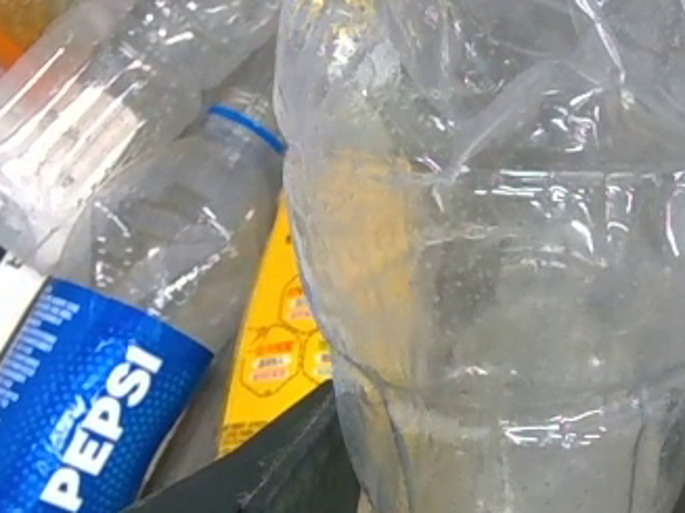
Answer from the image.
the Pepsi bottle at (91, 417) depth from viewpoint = 11.8 inches
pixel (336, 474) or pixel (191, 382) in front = pixel (336, 474)
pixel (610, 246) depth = 3.6 inches
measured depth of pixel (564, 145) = 3.6 inches
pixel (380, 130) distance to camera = 3.8 inches
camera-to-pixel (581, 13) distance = 3.6 inches
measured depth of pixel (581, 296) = 3.6 inches
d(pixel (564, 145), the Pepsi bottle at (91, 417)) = 9.4 inches
